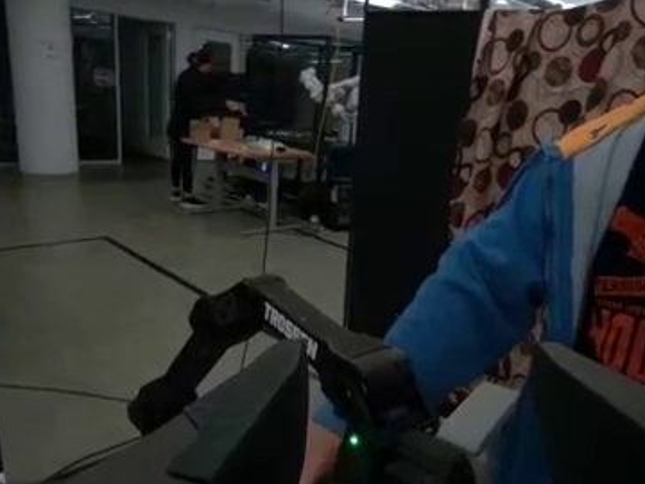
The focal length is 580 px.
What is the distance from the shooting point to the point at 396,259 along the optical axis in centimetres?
246.0

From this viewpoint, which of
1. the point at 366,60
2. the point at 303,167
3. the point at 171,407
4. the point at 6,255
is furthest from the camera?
the point at 303,167

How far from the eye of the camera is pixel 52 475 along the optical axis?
2.19 m

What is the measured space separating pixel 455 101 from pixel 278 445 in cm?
227.1

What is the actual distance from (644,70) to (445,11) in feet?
2.67

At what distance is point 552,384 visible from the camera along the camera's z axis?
0.304 feet

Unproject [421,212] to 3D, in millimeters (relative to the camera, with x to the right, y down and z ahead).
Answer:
(410, -119, 2358)

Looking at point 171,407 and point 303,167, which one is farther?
point 303,167

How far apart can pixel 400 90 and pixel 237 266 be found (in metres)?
2.62

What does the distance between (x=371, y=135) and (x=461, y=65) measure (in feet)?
1.58

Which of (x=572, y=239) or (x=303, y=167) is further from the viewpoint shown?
(x=303, y=167)

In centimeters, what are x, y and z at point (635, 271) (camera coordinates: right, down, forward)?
(33.0, 3.1, 58.3)

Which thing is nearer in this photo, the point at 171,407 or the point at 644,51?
the point at 171,407

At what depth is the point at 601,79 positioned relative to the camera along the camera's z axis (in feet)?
6.00

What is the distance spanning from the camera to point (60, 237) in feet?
16.56

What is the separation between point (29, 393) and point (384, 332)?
5.462ft

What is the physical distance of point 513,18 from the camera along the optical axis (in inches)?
80.85

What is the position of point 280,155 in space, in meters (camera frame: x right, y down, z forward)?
(-0.383, -0.812, 5.565)

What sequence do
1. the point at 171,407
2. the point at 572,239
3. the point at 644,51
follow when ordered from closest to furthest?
the point at 572,239 < the point at 171,407 < the point at 644,51

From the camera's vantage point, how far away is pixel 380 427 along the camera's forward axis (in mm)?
484

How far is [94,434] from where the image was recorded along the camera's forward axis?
247.3 cm

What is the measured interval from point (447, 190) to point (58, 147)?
17.916 ft

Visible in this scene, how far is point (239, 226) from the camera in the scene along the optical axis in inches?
226.19
